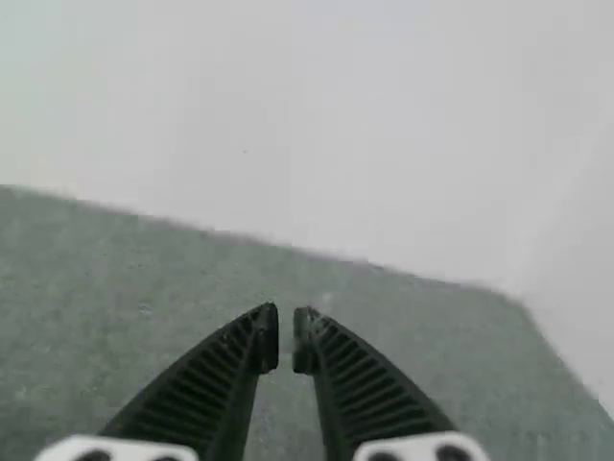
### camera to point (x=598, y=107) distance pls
54.4 centimetres.

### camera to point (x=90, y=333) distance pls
33.8 centimetres.

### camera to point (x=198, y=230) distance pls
51.9 centimetres.

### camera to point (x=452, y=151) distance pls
53.4 centimetres.

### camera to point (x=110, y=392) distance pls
30.1 centimetres.

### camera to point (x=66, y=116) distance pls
43.0 centimetres.

